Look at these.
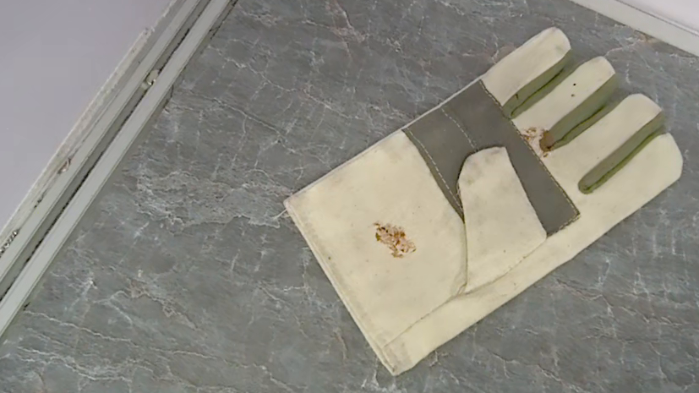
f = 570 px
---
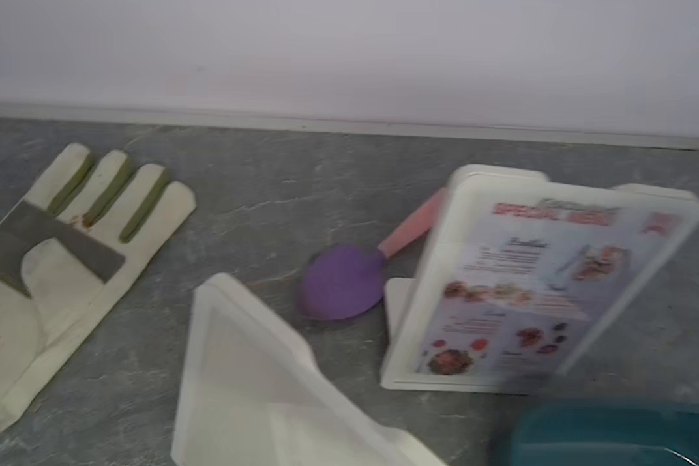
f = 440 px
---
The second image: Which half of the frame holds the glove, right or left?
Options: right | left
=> left
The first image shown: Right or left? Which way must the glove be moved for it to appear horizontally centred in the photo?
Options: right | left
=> left
